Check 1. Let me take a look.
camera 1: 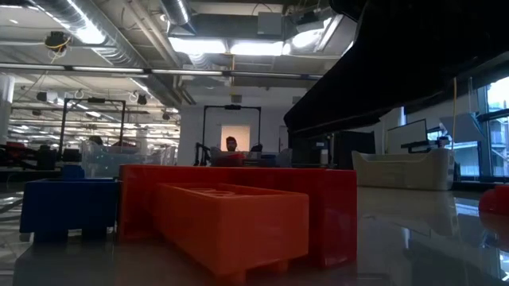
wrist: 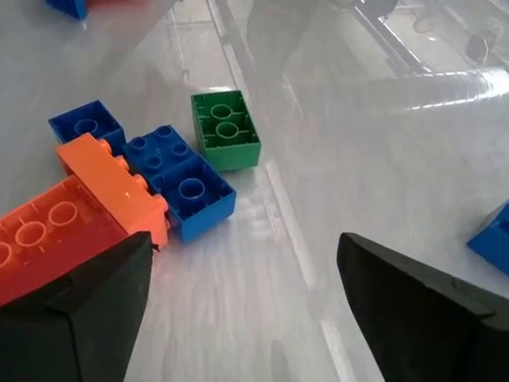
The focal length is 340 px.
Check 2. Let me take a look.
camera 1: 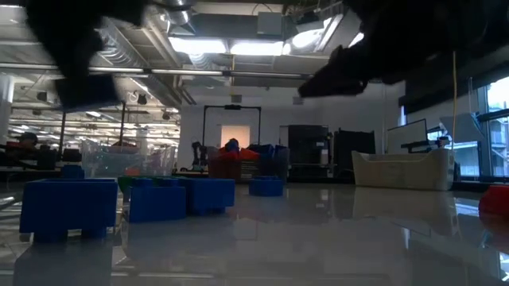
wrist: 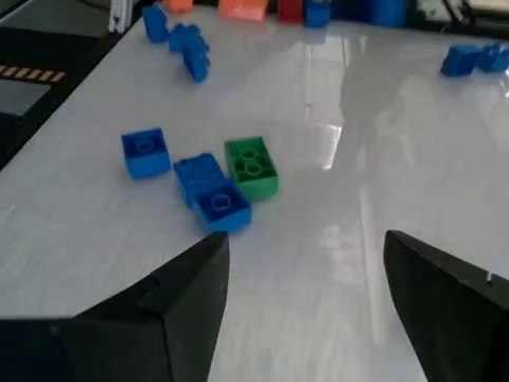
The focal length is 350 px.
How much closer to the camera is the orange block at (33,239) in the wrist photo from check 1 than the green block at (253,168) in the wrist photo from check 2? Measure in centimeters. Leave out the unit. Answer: 11
